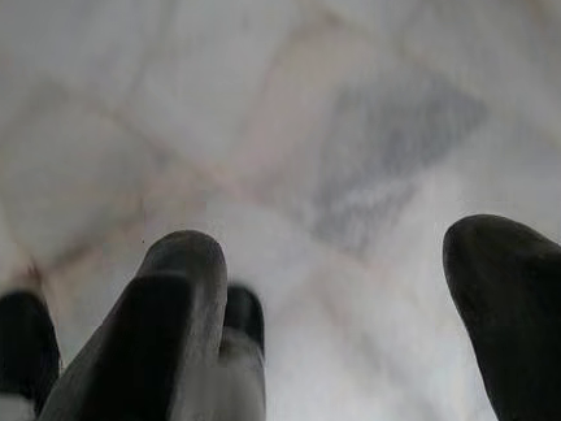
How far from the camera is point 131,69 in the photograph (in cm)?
66.1

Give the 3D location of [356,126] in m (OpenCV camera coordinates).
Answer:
(0.094, -0.104, 0.655)

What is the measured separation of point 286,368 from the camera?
25.17 inches

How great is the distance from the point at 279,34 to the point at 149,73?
0.17 m

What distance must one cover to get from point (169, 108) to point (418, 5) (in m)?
0.34

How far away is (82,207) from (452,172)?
1.518 ft

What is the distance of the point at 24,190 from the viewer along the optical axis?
0.65 m

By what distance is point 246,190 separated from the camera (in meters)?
0.65

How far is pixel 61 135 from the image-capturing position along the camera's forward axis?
2.150 feet

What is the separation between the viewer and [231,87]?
658 mm

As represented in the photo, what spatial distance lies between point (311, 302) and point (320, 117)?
0.23 meters

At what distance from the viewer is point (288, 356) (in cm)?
64.0

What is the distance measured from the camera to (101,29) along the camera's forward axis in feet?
2.18

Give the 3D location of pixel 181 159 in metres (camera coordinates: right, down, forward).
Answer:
(-0.124, -0.064, 0.653)

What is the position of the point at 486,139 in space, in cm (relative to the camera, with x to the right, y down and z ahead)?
(25.5, -8.7, 65.4)

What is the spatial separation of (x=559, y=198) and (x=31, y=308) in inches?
26.06

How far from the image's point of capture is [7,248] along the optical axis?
0.65 m

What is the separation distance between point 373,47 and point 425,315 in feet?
1.11
